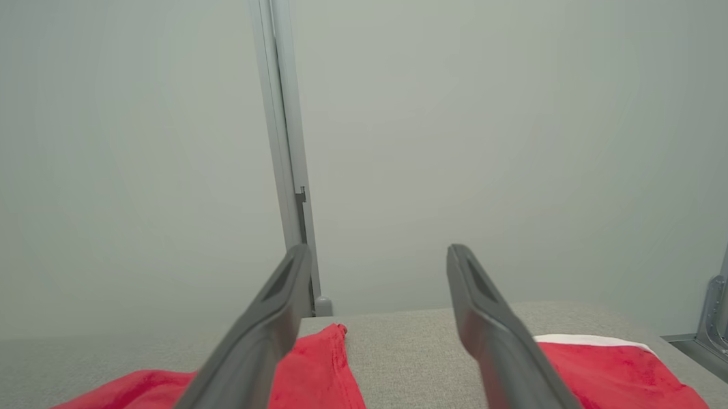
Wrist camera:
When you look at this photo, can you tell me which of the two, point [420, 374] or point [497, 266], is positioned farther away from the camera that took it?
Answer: Point [497, 266].
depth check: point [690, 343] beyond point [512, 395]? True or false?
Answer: True.
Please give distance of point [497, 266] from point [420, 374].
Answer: 49.6 cm.
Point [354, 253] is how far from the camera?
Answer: 75.9 cm.
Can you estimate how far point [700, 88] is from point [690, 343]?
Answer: 62.4 cm.
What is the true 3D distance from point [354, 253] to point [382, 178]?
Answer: 18.1 cm.
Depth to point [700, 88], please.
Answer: 66.0 cm.
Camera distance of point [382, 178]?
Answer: 72.1 cm.
